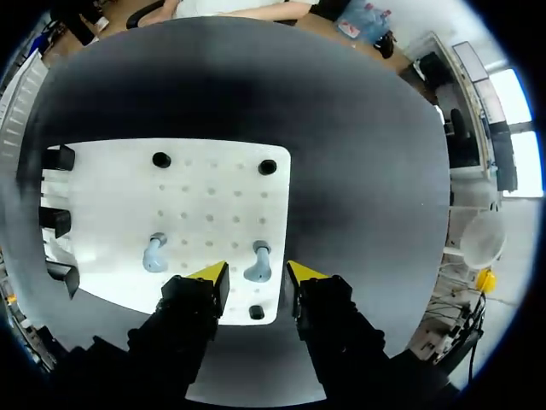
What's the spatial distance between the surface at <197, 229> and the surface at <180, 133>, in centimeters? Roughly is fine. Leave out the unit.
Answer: 8
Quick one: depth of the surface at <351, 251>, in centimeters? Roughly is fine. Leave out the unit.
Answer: 16
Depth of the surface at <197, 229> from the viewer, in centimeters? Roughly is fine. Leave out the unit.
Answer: 13
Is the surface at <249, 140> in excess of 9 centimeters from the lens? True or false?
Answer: True.
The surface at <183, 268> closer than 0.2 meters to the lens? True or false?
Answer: True.
